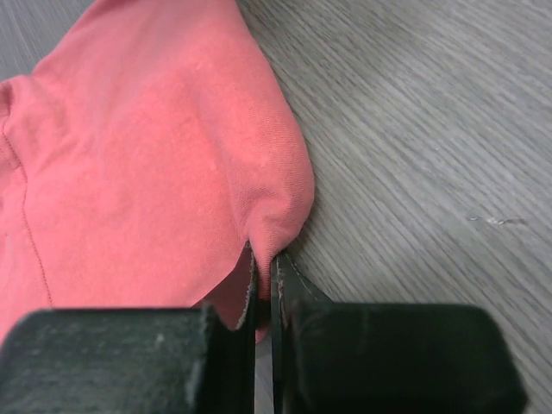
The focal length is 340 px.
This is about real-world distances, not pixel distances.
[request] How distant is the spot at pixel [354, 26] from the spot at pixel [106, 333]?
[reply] 161 millimeters
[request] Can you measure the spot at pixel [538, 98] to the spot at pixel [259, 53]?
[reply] 112 millimeters
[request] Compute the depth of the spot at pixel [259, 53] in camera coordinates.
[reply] 156 millimeters
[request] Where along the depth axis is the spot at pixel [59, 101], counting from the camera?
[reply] 223 millimeters
